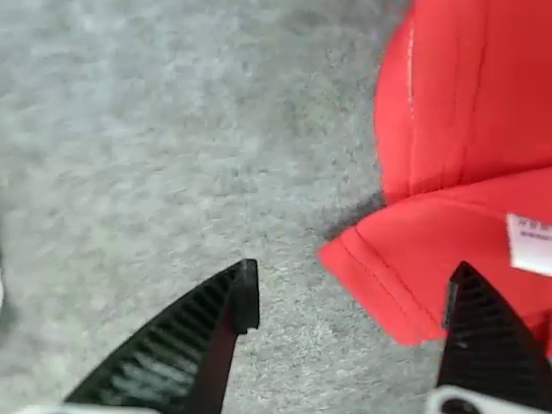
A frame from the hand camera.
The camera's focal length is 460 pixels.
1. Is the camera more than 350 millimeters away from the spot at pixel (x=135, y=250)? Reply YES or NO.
NO
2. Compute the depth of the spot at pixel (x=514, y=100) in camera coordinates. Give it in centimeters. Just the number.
13.7
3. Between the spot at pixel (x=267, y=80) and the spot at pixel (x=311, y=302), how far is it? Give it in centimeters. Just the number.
9.1
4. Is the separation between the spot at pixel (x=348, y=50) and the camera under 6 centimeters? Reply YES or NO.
NO
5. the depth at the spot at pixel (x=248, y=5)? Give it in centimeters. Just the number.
12.4
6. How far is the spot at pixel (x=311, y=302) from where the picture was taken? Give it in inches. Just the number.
7.3
